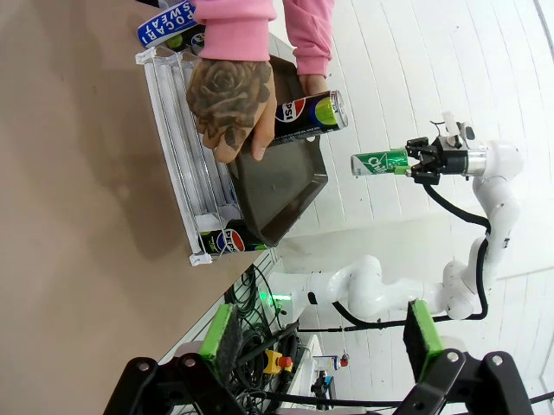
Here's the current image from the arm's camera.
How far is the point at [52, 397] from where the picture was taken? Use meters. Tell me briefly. I'd estimate 0.24 m.
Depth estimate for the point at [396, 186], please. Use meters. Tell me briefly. I'd estimate 1.92 m.
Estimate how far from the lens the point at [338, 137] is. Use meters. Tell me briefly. That's 1.97 m.
